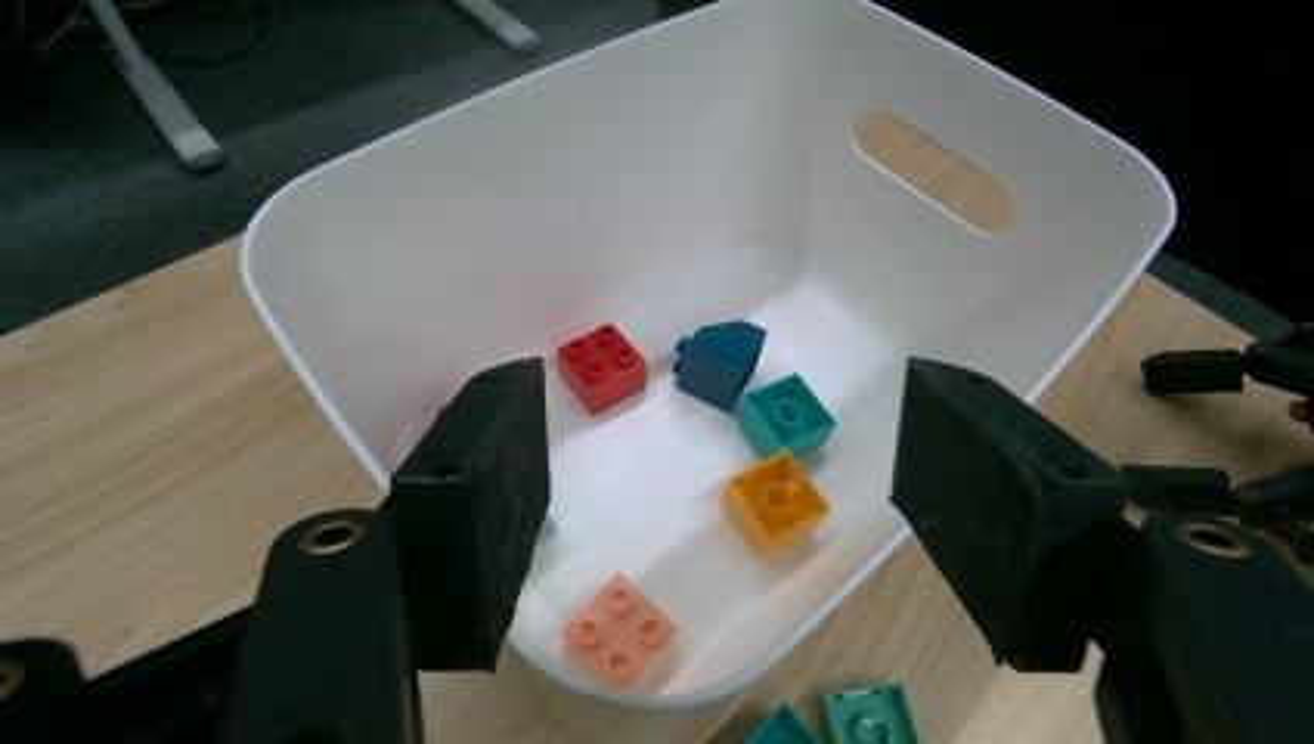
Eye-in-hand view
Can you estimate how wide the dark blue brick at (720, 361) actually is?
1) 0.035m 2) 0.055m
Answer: 1
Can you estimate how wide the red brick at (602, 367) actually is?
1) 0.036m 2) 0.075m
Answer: 1
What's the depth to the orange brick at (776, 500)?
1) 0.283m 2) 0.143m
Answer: 1
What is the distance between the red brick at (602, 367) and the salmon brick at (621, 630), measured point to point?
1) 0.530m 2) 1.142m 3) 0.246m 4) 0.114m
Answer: 4
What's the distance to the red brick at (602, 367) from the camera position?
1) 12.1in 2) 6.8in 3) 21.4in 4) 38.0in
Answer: 1
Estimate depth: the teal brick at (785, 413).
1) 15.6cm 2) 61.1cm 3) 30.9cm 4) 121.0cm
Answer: 3
